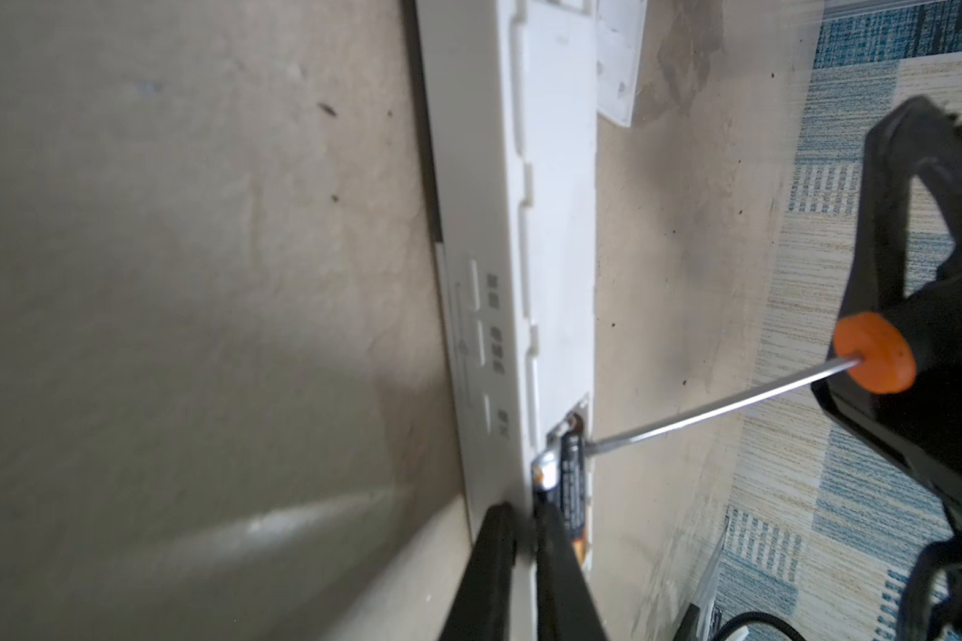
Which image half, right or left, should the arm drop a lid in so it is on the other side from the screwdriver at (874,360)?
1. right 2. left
2
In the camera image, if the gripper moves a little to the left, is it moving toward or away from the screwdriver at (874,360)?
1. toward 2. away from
2
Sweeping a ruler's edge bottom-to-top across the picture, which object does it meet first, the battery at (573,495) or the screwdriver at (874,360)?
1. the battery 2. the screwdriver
1
